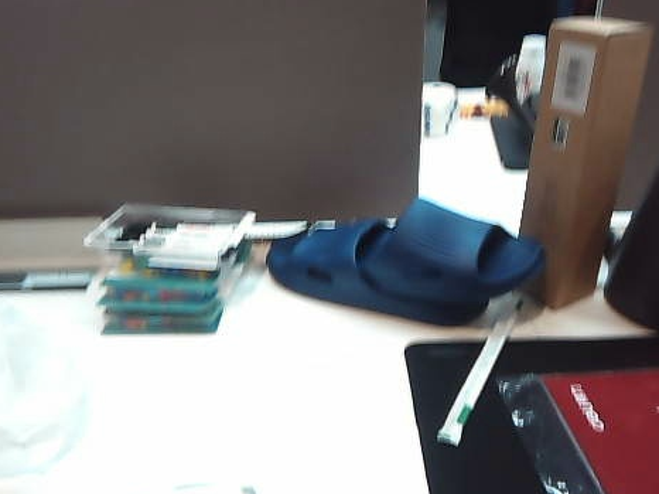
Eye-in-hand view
The spot at pixel 594,363 closer than the spot at pixel 521,179?
=> yes
